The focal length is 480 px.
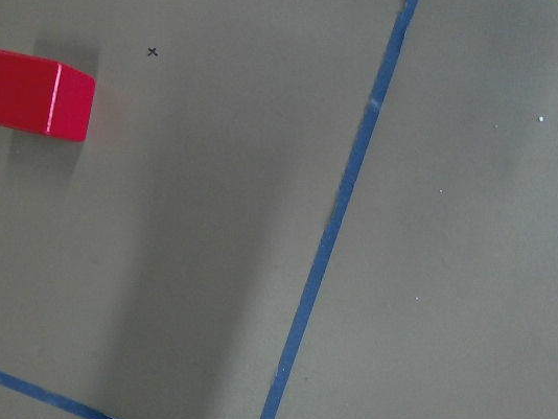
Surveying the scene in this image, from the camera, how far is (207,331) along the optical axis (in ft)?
1.183

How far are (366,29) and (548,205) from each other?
0.577 ft

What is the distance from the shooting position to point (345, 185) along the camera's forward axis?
1.134ft

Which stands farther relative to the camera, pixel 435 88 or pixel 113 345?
pixel 113 345

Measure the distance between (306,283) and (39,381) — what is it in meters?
0.221

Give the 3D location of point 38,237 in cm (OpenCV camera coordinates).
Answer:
(-18.3, 2.1, 37.0)

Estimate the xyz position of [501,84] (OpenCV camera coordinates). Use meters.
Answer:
(0.154, -0.087, 0.332)

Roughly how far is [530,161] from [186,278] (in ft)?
0.848

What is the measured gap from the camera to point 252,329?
357 millimetres

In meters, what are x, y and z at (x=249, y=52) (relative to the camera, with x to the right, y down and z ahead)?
(-0.021, -0.113, 0.347)

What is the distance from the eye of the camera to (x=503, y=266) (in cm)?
33.8

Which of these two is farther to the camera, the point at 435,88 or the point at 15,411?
the point at 15,411

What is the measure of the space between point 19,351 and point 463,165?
14.19 inches

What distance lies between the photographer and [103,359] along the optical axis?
0.369 meters

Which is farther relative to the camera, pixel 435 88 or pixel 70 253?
pixel 70 253

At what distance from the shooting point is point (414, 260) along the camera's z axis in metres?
0.344

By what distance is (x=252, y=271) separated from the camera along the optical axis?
0.355 metres

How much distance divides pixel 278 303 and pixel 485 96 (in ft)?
0.678

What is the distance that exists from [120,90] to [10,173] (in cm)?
10.7

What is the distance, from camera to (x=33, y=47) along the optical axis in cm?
36.3

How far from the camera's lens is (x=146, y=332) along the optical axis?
0.365 m
